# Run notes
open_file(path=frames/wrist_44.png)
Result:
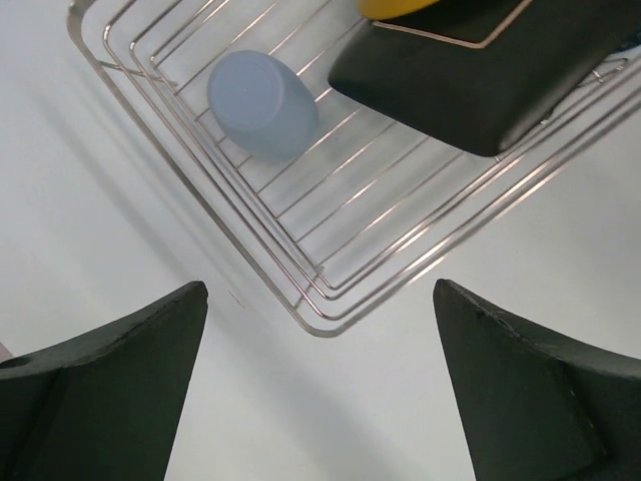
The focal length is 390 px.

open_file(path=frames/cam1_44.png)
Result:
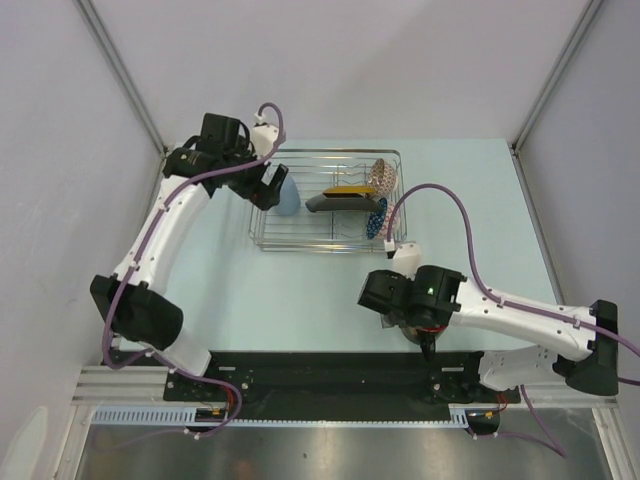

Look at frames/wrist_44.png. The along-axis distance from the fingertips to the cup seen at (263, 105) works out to 164 millimetres.
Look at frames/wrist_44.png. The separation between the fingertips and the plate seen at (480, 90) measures 148 millimetres.
